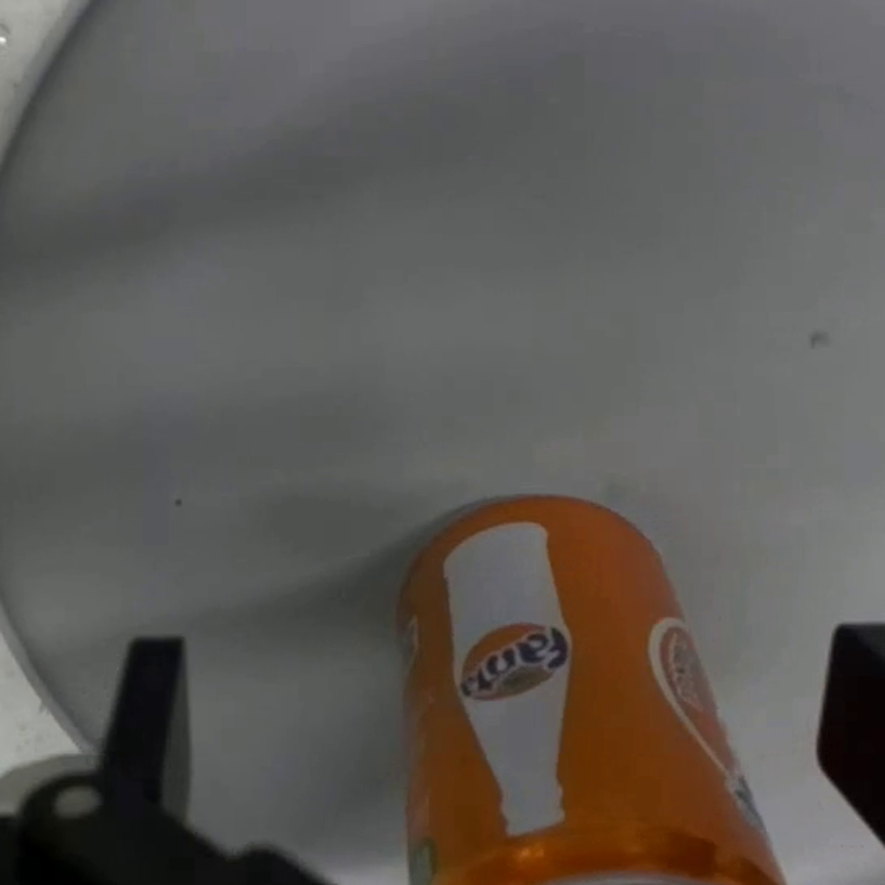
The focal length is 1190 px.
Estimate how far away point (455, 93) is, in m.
0.21
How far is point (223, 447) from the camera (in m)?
0.24
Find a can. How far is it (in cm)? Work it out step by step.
Location: (574, 705)
Edge pixels: (409, 728), (717, 709)
Span in pixels = √((717 − 409)² + (728 − 709)²) = 309 px
Actual span ≈ 5.2 cm
Distance = focal length × actual span ÷ span in pixels = 1190 × 5.2 ÷ 309 = 20.0 cm
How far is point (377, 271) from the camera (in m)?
0.23
